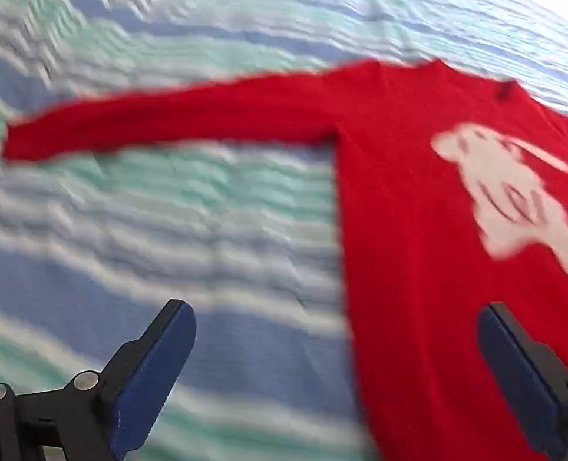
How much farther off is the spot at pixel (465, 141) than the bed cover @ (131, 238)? 10.1 centimeters
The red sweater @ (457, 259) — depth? 23.2 centimeters
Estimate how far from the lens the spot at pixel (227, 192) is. 26.7 centimeters
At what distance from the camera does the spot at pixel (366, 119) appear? 33.3 centimeters
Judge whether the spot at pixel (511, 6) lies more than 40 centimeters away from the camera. yep
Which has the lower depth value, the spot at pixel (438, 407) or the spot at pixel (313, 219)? the spot at pixel (438, 407)
